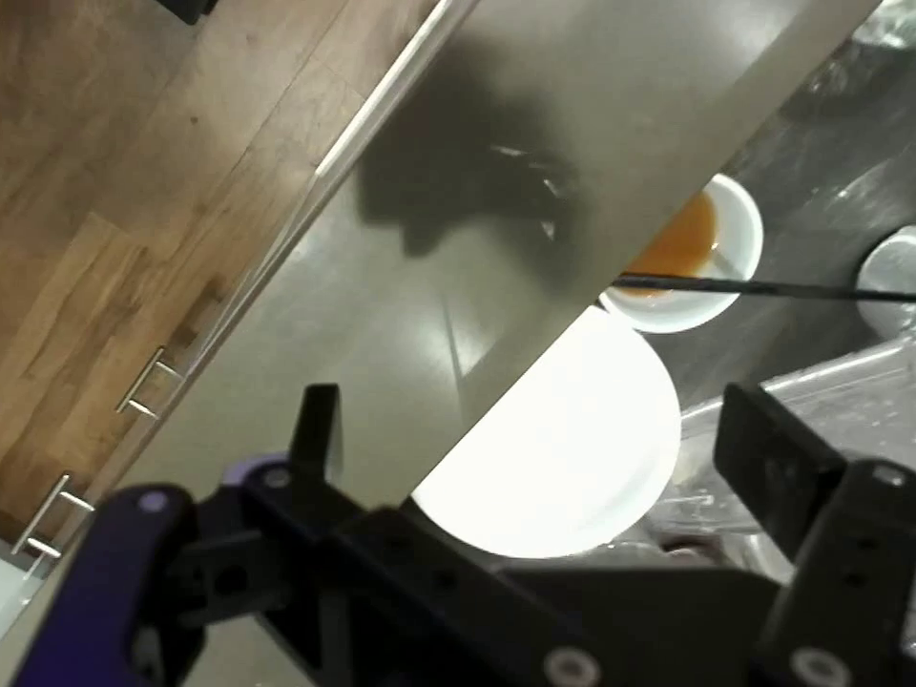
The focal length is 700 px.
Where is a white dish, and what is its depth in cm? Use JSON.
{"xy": [553, 475], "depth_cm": 41.4}
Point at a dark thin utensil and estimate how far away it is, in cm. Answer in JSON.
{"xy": [663, 280], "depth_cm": 35.9}
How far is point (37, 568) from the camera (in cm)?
142.5
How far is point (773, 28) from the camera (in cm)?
20.9
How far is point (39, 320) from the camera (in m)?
1.266
